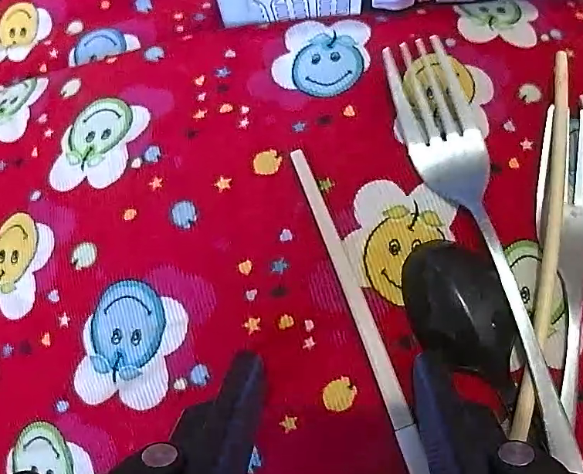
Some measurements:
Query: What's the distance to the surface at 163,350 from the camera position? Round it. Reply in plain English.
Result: From the viewpoint of this photo, the surface at 163,350 is 13 centimetres away.
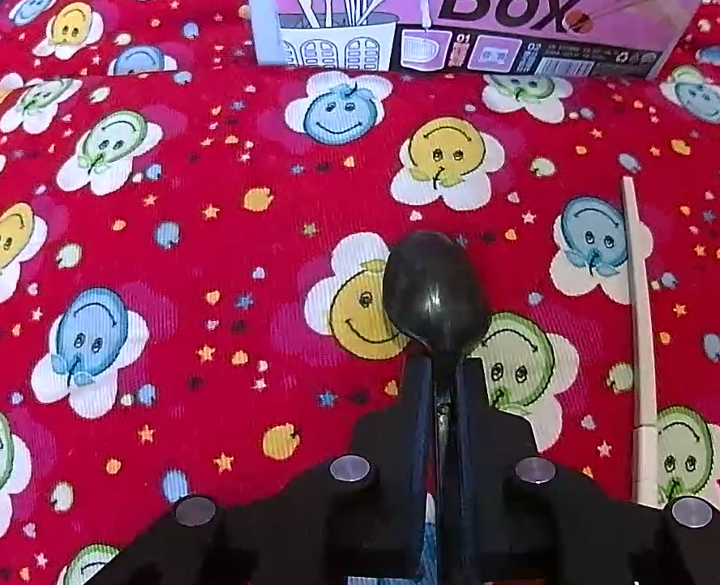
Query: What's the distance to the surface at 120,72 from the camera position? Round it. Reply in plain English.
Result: From the viewpoint of this photo, the surface at 120,72 is 20 centimetres away.
